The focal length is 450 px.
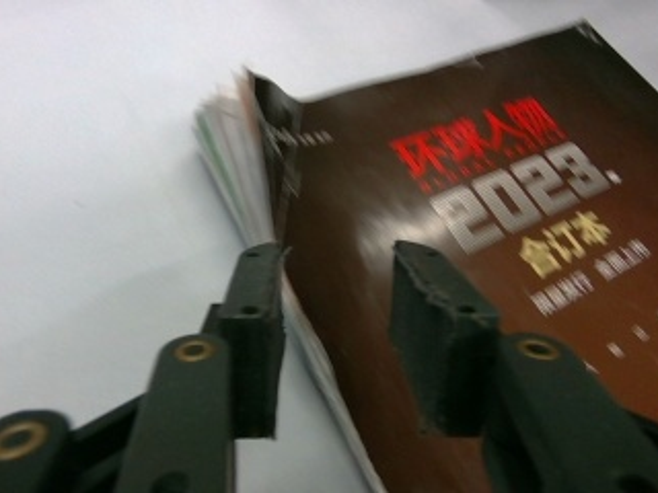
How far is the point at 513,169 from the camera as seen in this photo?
18.0 cm

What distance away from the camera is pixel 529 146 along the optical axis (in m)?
0.189

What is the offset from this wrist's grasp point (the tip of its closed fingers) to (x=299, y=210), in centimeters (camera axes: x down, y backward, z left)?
(-2.0, -3.5, 1.3)

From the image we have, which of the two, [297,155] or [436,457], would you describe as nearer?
[436,457]

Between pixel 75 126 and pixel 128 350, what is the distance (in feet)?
0.290

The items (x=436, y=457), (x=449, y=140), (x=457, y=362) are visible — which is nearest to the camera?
(x=457, y=362)

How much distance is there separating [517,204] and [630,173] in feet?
0.197

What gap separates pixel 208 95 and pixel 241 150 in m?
0.077

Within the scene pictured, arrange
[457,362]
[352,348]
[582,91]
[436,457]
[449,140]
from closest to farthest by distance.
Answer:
[457,362]
[436,457]
[352,348]
[449,140]
[582,91]

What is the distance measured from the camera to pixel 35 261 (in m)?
0.131

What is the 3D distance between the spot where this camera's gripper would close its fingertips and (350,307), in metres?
0.026

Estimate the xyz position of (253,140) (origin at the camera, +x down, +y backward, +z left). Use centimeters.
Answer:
(-2.7, -11.3, 1.9)

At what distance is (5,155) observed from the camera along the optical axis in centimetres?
14.6

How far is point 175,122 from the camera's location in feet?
0.547

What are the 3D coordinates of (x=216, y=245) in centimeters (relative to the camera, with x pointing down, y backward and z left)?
(0.0, -14.5, 3.7)

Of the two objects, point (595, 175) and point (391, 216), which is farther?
point (595, 175)

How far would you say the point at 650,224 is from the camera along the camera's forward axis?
18.0cm

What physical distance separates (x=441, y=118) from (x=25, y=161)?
15.8 cm

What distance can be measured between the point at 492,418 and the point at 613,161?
0.172 metres

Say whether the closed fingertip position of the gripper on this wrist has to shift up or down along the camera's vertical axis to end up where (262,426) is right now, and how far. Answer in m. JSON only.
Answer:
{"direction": "down", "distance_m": 0.022}

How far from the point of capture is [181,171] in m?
0.157

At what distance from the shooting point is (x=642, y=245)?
0.570 ft

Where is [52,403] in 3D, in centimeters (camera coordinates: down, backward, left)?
(4.2, -11.4, 7.4)

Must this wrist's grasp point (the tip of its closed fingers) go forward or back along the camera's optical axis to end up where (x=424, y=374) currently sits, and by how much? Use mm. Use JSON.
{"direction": "back", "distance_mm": 39}

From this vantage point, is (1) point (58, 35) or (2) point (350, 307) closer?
(2) point (350, 307)

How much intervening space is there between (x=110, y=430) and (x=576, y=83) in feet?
0.782

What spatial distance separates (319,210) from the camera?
0.495ft
